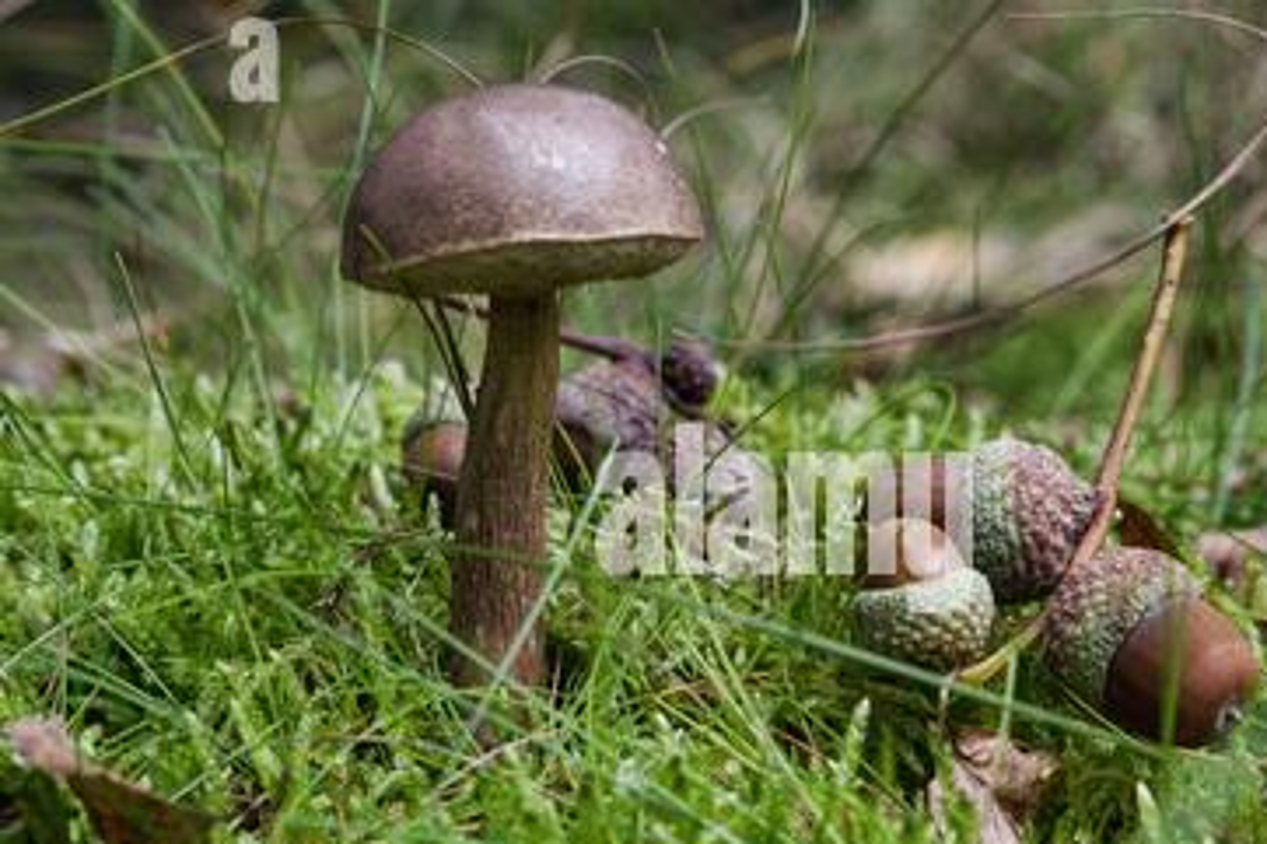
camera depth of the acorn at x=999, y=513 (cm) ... 33.3
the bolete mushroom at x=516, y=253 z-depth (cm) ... 29.8
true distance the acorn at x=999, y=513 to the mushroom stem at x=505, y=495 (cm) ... 6.3
